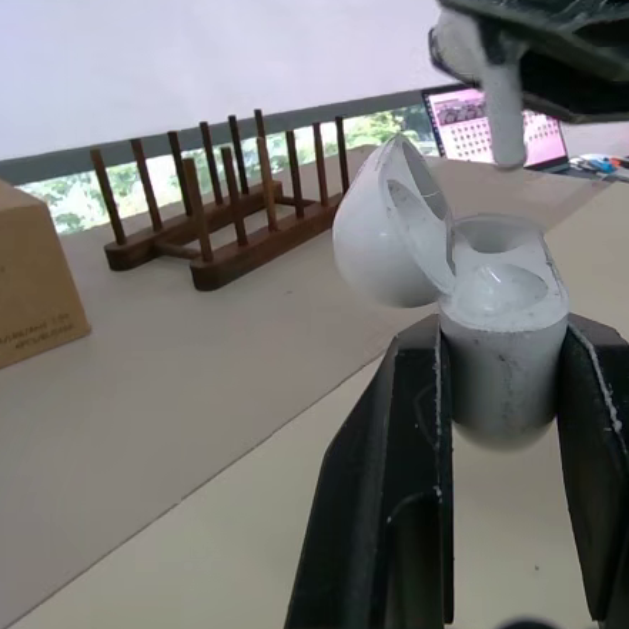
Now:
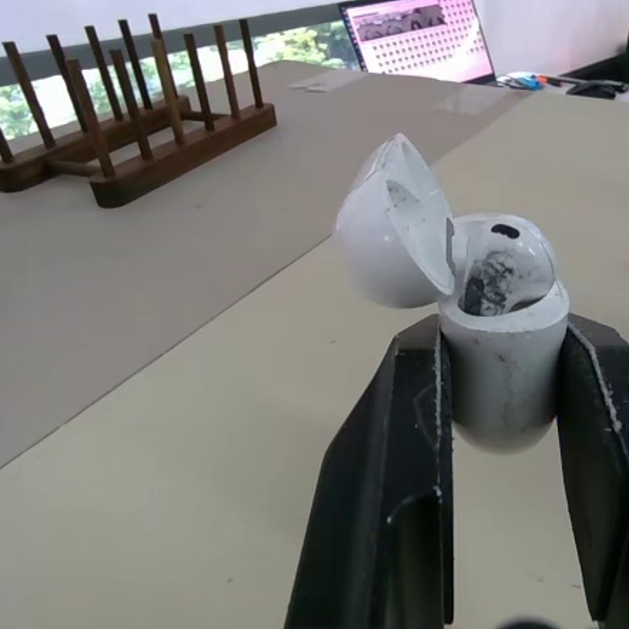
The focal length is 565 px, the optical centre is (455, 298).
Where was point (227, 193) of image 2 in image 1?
[314, 280]
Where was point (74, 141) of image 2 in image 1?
[179, 224]
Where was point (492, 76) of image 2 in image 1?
[565, 158]
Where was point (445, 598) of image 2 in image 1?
on the gripper
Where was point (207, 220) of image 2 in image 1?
[294, 308]
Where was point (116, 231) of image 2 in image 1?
[210, 316]
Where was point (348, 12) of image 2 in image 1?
[430, 98]
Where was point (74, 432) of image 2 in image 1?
[163, 533]
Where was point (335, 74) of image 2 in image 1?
hidden
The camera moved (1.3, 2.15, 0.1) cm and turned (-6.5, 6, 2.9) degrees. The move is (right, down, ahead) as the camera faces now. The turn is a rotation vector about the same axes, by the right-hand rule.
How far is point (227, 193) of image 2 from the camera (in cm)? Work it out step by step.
In image 1: (314, 280)
Lens distortion: small
With the camera's turn undone = (314, 280) rotated by (6.5, -6, -2.9) degrees = (245, 223)
Disparity in y = 223 − 193 = 30 px
Pixels from centre = 223 − 298 = -75 px
Depth = (focal length × move down − pixels from centre × move ahead) ÷ disparity = (565 × 2.15 − (-75) × 0.1) ÷ 30 = (1214.75 − (-7.5)) ÷ 30 = 1222.25 ÷ 30 = 40.7 cm
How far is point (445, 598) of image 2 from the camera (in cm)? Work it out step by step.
In image 1: it moves with the camera, so can't triangulate
Estimated depth ≈ 6.7 cm
